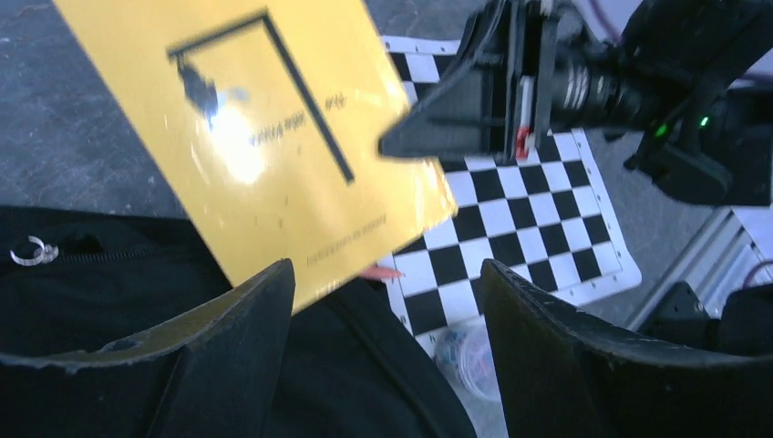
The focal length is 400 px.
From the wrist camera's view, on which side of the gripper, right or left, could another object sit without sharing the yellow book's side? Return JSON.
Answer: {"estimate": "right"}
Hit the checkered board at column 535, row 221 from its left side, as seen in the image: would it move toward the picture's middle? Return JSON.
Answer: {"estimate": "no"}
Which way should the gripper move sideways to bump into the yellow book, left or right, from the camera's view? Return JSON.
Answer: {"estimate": "left"}
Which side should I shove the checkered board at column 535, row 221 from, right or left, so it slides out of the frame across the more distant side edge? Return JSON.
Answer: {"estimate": "right"}
